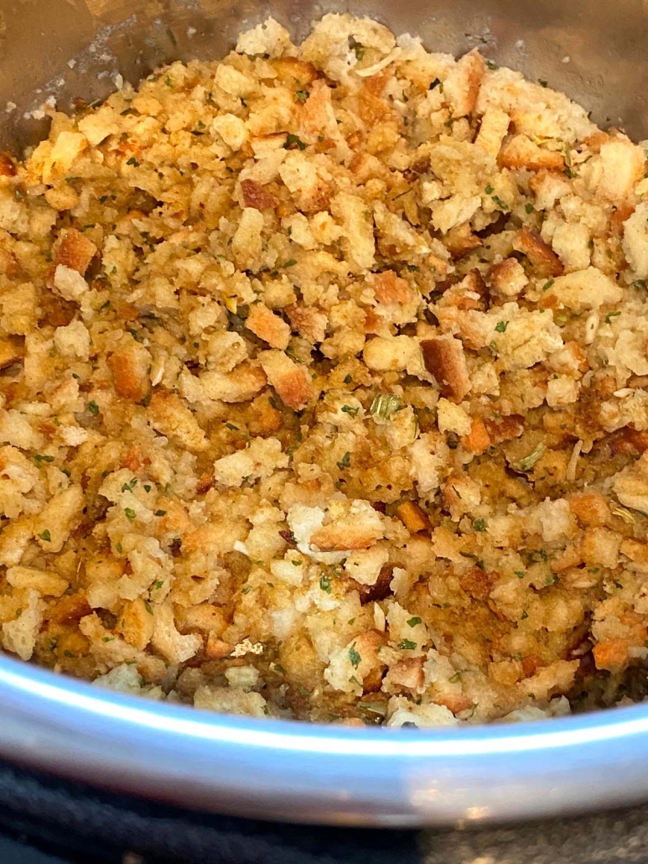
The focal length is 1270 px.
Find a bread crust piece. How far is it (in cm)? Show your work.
Location: (447, 366)
Edges: (434, 336), (461, 399)
Size in pixels = √((461 - 434)² + (399 - 336)²) = 69 px
Real size ≈ 1.7 cm
Depth = focal length · real size / size in pixels = 1270 · 1.7 / 69 = 31.3 cm
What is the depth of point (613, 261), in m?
0.327
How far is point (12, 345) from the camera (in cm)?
31.5
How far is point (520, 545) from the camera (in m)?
0.306
